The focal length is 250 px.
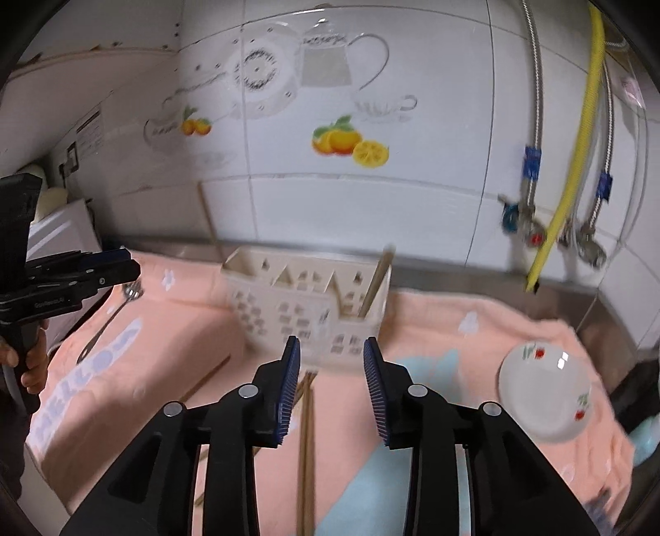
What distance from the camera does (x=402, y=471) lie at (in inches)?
8.36

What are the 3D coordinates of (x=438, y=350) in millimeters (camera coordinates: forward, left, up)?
(355, -168, -107)

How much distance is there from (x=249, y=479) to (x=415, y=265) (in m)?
0.337

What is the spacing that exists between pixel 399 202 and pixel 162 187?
0.420m

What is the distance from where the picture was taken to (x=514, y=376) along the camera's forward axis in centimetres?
27.8

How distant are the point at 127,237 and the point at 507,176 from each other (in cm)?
75.2

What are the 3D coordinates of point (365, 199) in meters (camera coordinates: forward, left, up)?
(0.327, -0.048, 0.109)

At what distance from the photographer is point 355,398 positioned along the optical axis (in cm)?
29.8

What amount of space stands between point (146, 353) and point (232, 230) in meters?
0.265

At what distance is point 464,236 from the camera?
1.048ft

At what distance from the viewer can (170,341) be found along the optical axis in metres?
0.365

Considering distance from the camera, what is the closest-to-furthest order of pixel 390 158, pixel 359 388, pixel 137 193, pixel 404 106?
pixel 404 106 < pixel 390 158 < pixel 359 388 < pixel 137 193

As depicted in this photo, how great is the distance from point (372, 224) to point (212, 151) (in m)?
0.270

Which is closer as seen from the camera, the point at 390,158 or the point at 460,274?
the point at 390,158

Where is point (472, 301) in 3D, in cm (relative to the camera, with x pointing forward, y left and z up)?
(33.5, -21.3, -3.1)

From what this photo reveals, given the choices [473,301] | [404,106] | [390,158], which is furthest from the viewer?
[473,301]

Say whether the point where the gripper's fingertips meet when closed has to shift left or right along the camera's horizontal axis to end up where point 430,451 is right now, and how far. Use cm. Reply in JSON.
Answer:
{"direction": "right", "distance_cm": 2.5}

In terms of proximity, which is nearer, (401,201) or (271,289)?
(271,289)

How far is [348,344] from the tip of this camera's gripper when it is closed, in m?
0.167

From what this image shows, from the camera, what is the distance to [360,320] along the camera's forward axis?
0.871 feet

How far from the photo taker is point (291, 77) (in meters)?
0.246

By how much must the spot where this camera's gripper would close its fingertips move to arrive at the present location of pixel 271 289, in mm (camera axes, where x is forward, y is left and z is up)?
(134, 62, 27)

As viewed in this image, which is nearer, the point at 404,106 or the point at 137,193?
the point at 404,106

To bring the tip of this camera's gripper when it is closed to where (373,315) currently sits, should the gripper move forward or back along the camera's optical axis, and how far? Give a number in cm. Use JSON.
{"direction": "forward", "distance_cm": 14.3}

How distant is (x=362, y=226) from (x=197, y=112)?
0.316 m

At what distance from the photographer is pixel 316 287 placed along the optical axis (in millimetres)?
326

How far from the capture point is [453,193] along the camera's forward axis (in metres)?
0.290
